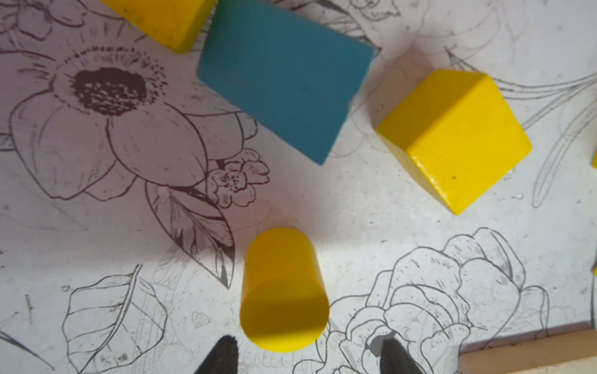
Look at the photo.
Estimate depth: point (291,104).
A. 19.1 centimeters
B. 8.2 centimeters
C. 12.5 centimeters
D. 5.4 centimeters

B. 8.2 centimeters

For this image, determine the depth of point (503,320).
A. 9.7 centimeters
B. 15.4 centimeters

B. 15.4 centimeters

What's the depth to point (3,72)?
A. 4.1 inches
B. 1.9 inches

A. 4.1 inches

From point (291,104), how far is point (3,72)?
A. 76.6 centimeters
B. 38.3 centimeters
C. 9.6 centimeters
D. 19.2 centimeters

C. 9.6 centimeters

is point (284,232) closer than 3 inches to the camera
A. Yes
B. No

B. No

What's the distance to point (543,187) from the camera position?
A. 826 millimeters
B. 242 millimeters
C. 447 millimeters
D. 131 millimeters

D. 131 millimeters

